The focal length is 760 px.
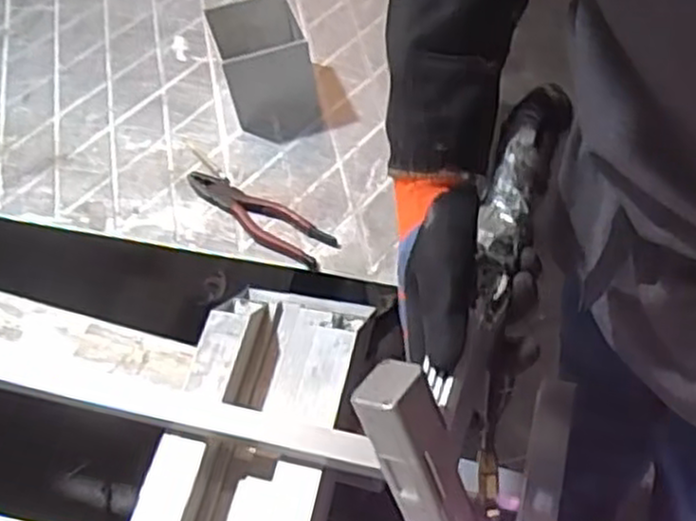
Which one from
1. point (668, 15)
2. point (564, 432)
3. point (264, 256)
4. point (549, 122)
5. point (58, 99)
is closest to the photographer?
point (668, 15)

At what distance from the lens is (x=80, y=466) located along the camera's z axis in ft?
4.502

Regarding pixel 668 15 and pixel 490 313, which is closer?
pixel 668 15

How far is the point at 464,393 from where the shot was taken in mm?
476

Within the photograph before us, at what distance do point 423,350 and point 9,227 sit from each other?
103.6cm

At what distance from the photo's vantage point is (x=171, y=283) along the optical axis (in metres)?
1.501

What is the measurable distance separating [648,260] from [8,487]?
1.239 meters

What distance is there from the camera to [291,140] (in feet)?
3.057

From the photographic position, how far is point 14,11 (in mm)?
1112

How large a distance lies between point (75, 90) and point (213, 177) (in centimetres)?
24.8

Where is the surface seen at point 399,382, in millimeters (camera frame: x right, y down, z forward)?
(31, 71, 438)

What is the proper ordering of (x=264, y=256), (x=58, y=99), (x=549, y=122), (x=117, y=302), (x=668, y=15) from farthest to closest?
(x=117, y=302) > (x=58, y=99) > (x=264, y=256) > (x=549, y=122) > (x=668, y=15)

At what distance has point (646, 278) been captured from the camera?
44.9cm

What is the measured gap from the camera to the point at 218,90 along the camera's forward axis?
0.988 m

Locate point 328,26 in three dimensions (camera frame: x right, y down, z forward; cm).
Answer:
(-2.2, -31.1, 103.5)

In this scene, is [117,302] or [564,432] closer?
[564,432]

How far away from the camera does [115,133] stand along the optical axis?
3.161 feet

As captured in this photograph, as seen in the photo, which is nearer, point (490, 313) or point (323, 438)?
point (490, 313)

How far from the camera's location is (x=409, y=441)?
1.425 ft

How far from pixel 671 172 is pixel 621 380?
34.21 inches

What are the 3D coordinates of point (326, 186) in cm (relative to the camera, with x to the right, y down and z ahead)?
(-2.2, -8.5, 88.4)

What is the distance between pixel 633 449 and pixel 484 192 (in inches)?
29.75

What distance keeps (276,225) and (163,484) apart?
30.7 cm
